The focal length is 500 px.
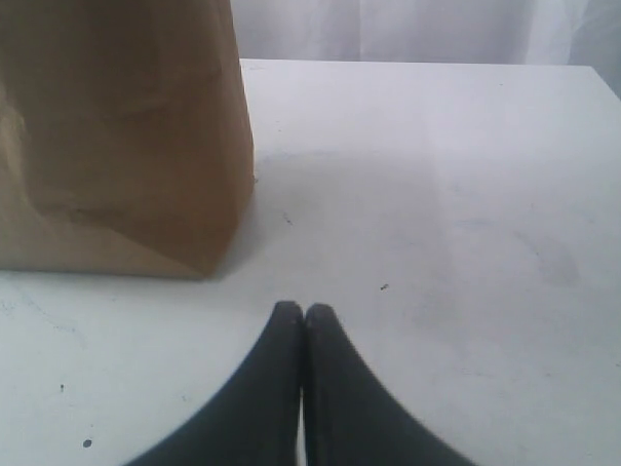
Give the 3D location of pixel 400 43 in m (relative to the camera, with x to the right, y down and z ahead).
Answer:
(0.135, -0.283, 0.746)

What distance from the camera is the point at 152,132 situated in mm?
283

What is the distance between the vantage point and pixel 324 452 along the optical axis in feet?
0.219

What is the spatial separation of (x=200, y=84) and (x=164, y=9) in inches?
1.90

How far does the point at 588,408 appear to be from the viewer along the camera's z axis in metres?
0.282

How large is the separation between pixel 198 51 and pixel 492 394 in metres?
0.249

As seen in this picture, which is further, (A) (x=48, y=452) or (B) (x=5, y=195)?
(B) (x=5, y=195)

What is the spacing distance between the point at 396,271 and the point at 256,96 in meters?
0.338

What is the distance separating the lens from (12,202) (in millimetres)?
316

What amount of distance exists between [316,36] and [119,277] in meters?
0.528

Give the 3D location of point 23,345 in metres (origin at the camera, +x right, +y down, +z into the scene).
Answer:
(-0.183, 0.071, 0.328)

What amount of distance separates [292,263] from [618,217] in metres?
0.262

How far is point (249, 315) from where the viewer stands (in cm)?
34.0

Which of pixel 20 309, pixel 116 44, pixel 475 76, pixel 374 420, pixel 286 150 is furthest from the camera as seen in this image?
pixel 475 76

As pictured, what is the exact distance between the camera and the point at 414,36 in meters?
0.737

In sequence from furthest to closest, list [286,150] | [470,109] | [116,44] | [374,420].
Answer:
[470,109], [286,150], [116,44], [374,420]

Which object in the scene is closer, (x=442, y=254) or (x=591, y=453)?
(x=591, y=453)

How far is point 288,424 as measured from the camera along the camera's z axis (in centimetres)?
7.2

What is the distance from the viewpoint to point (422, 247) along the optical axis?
1.265 feet

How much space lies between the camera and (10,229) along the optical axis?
13.23 inches

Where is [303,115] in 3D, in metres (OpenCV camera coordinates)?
(-0.008, -0.134, 0.568)

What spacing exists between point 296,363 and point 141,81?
0.217m
